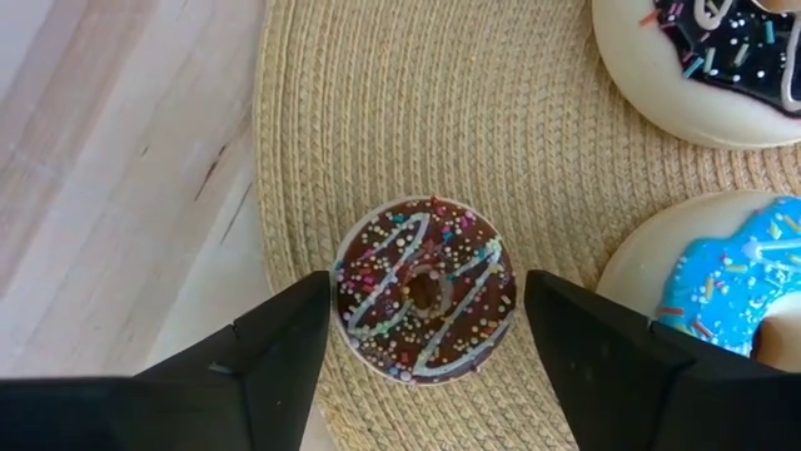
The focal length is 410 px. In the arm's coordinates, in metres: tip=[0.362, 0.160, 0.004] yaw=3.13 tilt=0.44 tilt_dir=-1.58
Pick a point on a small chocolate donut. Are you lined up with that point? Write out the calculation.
Small chocolate donut: pixel (424, 305)
Where the gripper would land: (438, 292)
Offset right in the picture ≈ -0.004 m
Offset up in the picture ≈ -0.003 m
Picture right, in the arm's axes = (cos(yaw), sin(yaw)) = (cos(3.13), sin(3.13)) = (-1.000, 0.012)
Picture up, in the arm's axes = (-sin(yaw), cos(yaw)) = (-0.012, -1.000)
Move = offset right * picture right + offset up * picture up = -0.004 * (-1.000, 0.012) + (-0.003) * (-0.012, -1.000) = (0.004, 0.003) m
New position = tip + move = (0.362, 0.160) + (0.004, 0.003) = (0.366, 0.163) m
Length of the move = sqrt(0.004^2 + 0.003^2) = 0.005 m
Lined up (within 0.02 m)? 0.005 < 0.02, so yes
